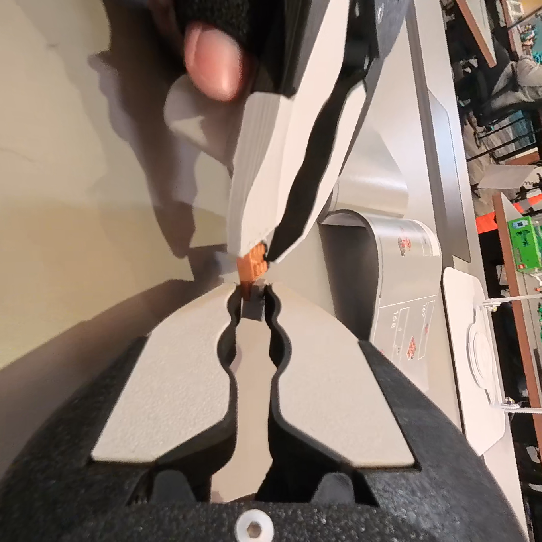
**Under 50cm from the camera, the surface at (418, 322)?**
yes

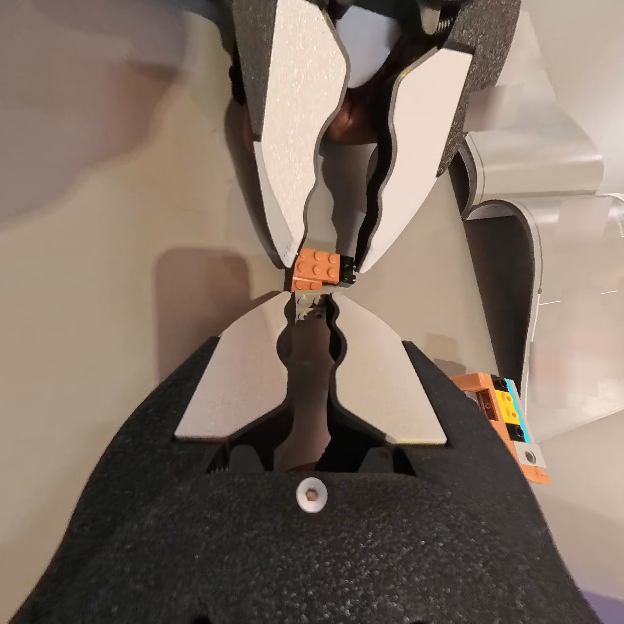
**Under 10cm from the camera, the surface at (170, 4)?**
no

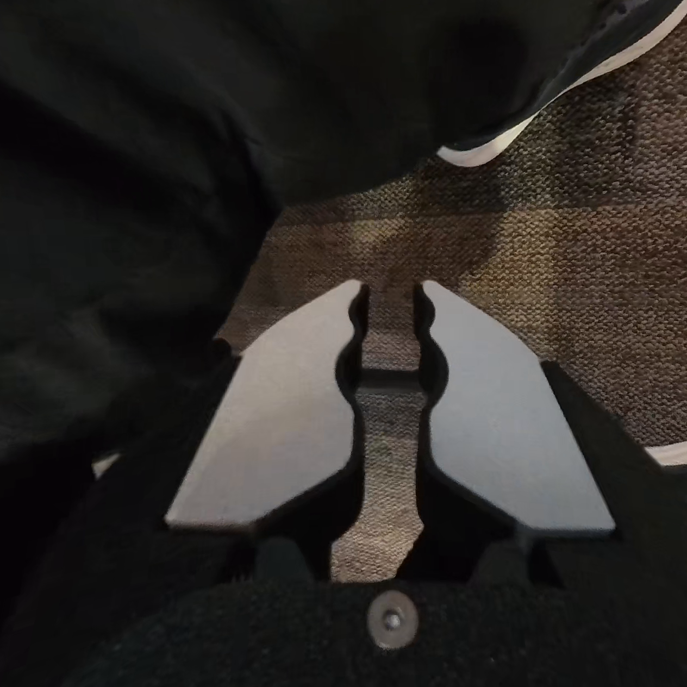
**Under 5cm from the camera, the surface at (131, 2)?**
no

